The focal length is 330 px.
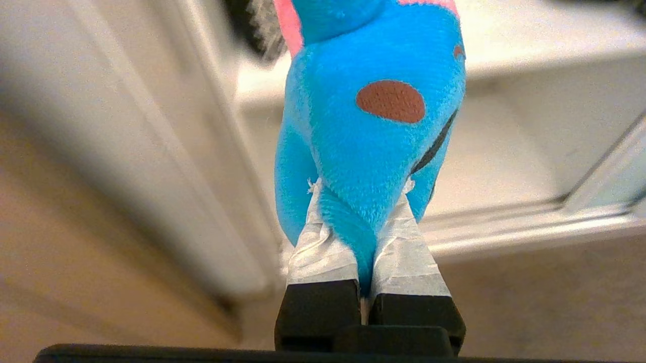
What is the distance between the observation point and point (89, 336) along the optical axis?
549mm

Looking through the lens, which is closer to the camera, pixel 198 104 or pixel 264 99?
pixel 198 104

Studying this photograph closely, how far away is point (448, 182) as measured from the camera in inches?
35.96

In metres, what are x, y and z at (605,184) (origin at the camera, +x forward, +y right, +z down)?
(0.722, 0.627, -0.006)

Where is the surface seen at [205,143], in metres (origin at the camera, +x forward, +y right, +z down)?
(0.447, -0.162, -0.059)

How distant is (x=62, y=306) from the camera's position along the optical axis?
0.45 metres

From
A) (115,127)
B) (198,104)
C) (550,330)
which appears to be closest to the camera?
(115,127)

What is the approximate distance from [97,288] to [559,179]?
1.06 m

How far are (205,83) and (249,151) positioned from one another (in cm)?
17.3

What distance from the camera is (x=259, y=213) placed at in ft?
2.00

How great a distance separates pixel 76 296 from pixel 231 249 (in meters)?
0.25

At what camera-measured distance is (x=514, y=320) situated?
2.501ft

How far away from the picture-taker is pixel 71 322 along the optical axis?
497 mm

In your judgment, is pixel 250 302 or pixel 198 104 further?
pixel 250 302

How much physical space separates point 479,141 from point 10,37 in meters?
1.01

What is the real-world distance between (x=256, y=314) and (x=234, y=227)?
0.35 metres

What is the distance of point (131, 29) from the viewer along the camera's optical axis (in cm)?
30.6

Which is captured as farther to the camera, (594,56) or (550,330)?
(550,330)

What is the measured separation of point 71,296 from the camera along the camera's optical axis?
427 mm

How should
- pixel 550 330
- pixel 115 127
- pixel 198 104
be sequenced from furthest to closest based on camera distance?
pixel 550 330 → pixel 198 104 → pixel 115 127

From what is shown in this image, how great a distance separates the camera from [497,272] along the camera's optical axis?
2.729 feet

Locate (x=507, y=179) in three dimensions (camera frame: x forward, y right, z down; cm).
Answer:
(90.4, 50.9, -2.1)

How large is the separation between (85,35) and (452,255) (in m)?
0.82
